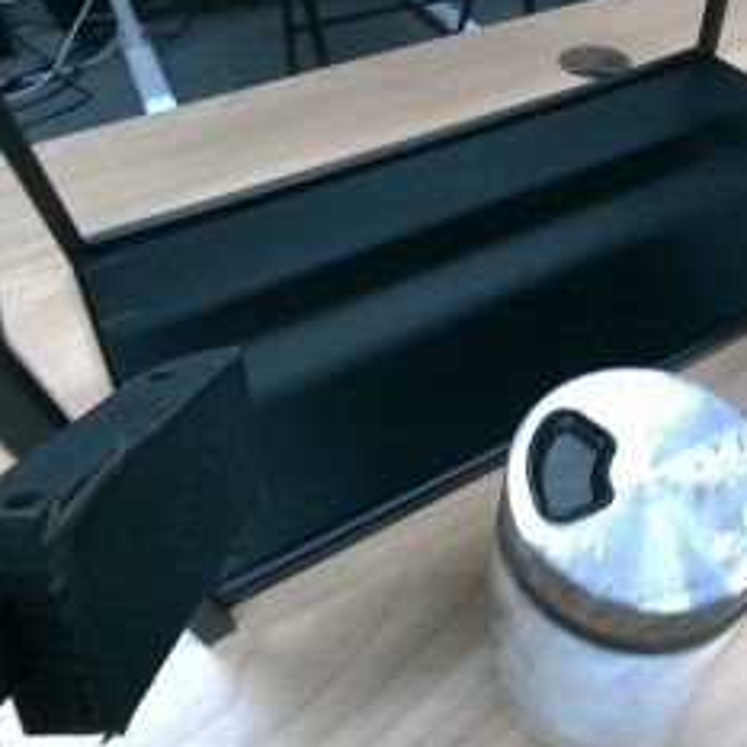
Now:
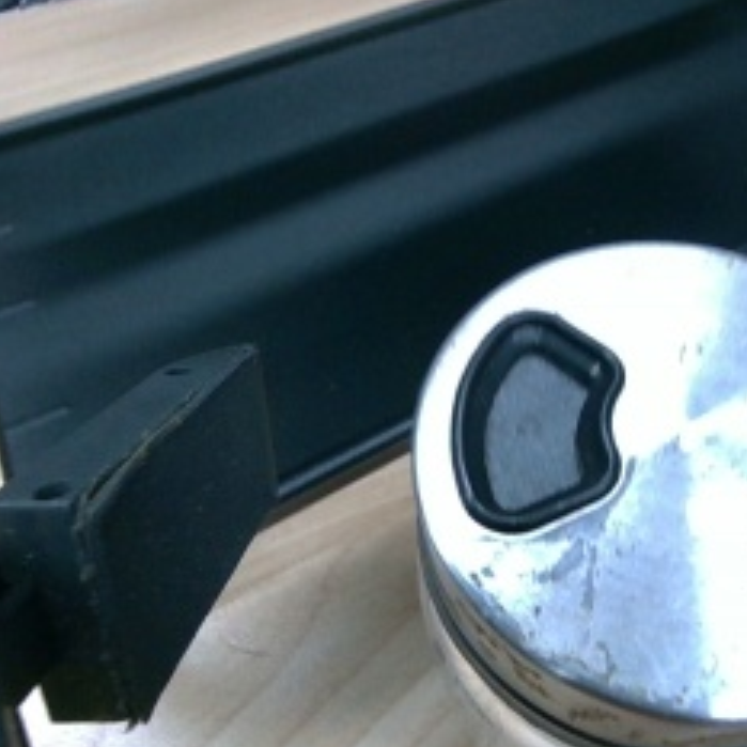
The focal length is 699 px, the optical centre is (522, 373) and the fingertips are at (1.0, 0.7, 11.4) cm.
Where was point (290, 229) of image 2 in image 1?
[357, 316]
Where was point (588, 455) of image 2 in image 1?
[597, 487]
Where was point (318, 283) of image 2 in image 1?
[382, 361]
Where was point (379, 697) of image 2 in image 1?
[437, 670]
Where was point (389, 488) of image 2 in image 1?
[440, 518]
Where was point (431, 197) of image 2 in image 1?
[467, 291]
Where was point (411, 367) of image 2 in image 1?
[457, 427]
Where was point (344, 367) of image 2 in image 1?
[405, 426]
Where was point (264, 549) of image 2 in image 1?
[347, 562]
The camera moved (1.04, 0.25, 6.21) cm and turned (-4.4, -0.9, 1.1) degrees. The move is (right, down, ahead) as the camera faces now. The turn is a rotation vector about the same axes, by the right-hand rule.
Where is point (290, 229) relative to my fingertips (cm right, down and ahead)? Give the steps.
Match in image 1: (357, 316)
Lens distortion: small
Without the rotation = (357, 316) rotated by (4.4, 0.9, -1.1) degrees = (366, 265)
Disparity in x = 366 − 290 = 76 px
Pixels from centre = 366 − 522 = -156 px
Depth = (focal length × move right − pixels from centre × move ahead) / disparity = (699 × 1.04 − (-156) × 6.21) / 76 = (726.96 − (-968.76)) / 76 = 1695.72 / 76 = 22.3 cm
Right of the camera = (x − centre x) × depth / focal length = (290 − 522) × 22.3 / 699 = -7.4 cm
Down from the camera = (y − centre y) × depth / focal length = (229 − 373) × 22.3 / 699 = -4.6 cm
Offset = (right, down, depth) − fingertips = (-7.4, -4.6, 22.3) − (1.0, 0.7, 11.4) = (-8.4, -5.3, 10.9) cm
Between the fingers? no
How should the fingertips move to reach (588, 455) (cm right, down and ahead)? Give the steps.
Match in image 1: (597, 487)
Lens distortion: small
Without the rotation = (597, 487) rotated by (4.4, 0.9, -1.1) degrees = (609, 431)
Disparity in y = 431 − 455 = -24 px
Pixels from centre = 431 − 373 = 58 px
Depth = (focal length × move down − pixels from centre × move ahead) / disparity = (699 × 0.25 − 58 × 6.21) / (-24) = (174.75 − 360.18) / (-24) = -185.43 / (-24) = 7.7 cm
Right of the camera = (x − centre x) × depth / focal length = (588 − 522) × 7.7 / 699 = 0.7 cm
Down from the camera = (y − centre y) × depth / focal length = (455 − 373) × 7.7 / 699 = 0.9 cm
Offset = (right, down, depth) − fingertips = (0.7, 0.9, 7.7) − (1.0, 0.7, 11.4) = (-0.3, 0.2, -3.7) cm
Between the fingers? maybe
